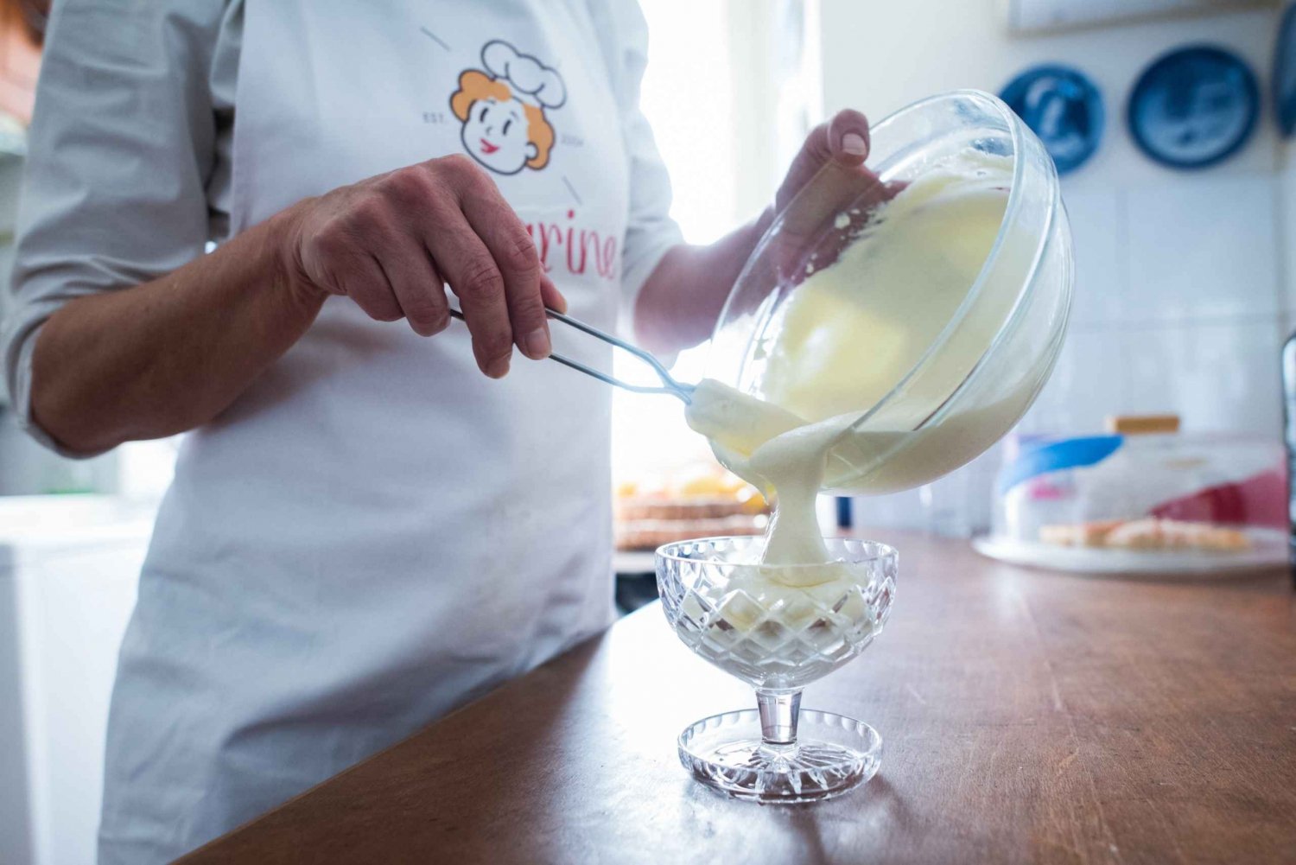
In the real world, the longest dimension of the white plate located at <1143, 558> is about 0.30 m.
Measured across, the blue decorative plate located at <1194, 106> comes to 0.17 m.
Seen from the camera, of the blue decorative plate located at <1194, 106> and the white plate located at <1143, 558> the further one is the blue decorative plate.
